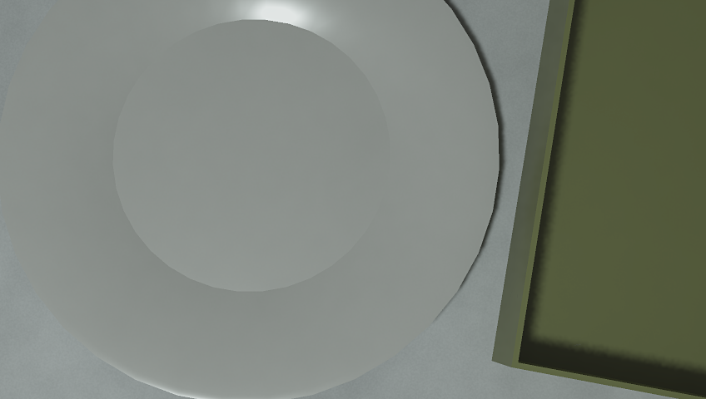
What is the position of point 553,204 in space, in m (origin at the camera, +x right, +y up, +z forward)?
(0.082, -0.002, 0.343)

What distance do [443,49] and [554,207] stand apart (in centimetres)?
7.9

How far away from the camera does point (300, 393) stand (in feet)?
1.055

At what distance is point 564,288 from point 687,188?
0.217ft

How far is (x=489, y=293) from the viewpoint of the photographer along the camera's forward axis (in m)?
0.341

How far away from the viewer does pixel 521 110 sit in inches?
13.85

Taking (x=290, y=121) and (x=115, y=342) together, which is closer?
(x=115, y=342)

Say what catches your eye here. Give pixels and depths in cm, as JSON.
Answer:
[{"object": "plate", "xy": [247, 184], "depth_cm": 34.3}]

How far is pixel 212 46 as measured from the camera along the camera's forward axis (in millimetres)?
351

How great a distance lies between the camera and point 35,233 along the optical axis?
33.1 centimetres

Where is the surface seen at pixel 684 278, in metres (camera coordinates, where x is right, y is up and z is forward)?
(0.134, -0.032, 0.339)

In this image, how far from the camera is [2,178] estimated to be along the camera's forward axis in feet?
1.091

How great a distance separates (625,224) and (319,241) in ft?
0.411

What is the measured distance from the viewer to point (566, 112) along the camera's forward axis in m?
0.349

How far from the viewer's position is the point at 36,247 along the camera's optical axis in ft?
1.082

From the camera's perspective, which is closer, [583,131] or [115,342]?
[115,342]

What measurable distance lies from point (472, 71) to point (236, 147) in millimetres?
101
